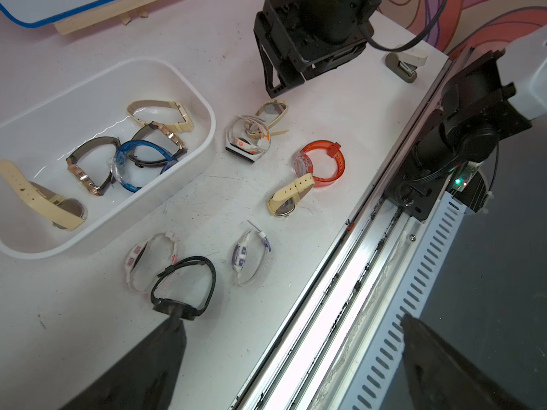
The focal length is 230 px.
(1) Which of the cream strap watch located at column 291, row 192 or the black watch located at column 173, row 306 sits with a smaller gap to the image's lower border?
Options: the cream strap watch | the black watch
Solution: the black watch
(2) Is the pink-and-white watch located at column 135, row 257's pixel column index in the image lower than the purple-and-white watch located at column 240, row 257's?
Options: yes | no
Solution: yes
(3) If a spotlight sweeping sideways lit the black watch located at column 173, row 306 first and then the cream strap watch located at column 291, row 192, which way was it moving, right or left?
Options: right | left
Solution: right
(4) Would you agree or disagree that, from the camera's view, the black watch located at column 173, row 306 is not on the gripper's left?
Options: disagree | agree
Solution: disagree
